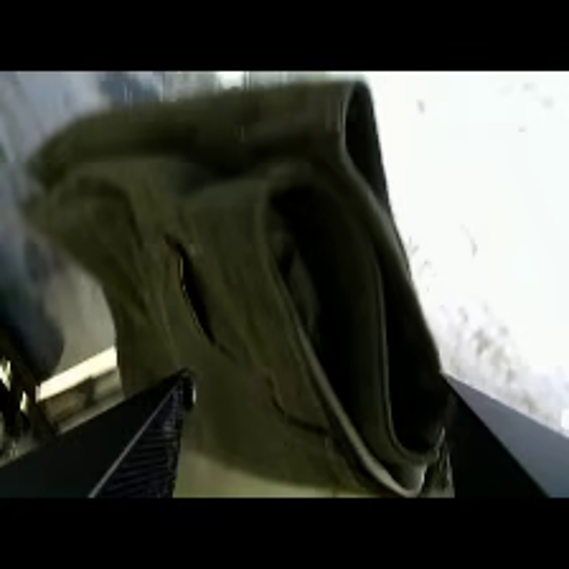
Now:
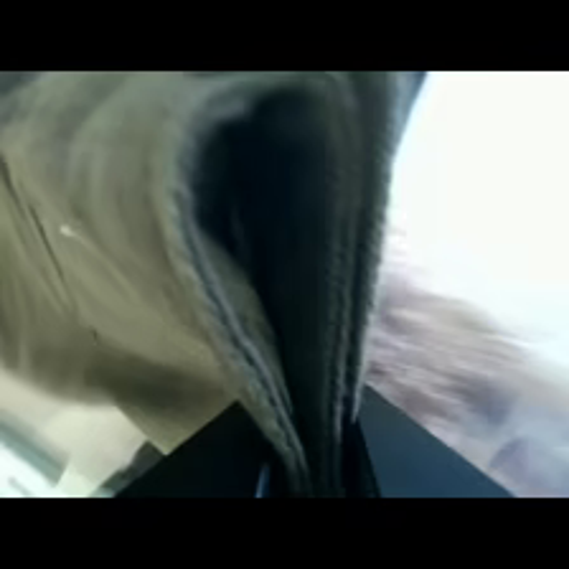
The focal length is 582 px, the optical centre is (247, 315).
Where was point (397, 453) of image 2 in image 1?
on the gripper
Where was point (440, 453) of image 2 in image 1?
on the gripper
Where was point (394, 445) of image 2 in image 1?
on the gripper
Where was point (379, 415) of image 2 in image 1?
on the gripper
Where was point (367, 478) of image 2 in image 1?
on the gripper
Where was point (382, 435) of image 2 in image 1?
on the gripper
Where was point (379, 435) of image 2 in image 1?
on the gripper
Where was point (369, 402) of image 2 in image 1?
on the gripper
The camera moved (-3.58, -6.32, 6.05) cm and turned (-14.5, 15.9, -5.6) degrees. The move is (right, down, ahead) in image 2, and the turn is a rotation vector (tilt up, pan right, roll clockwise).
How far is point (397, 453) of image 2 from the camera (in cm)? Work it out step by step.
Match in image 1: it moves with the camera, so can't triangulate
Depth by eye ≈ 11.4 cm
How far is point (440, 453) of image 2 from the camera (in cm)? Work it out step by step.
Match in image 1: it moves with the camera, so can't triangulate
Depth by eye ≈ 11.5 cm
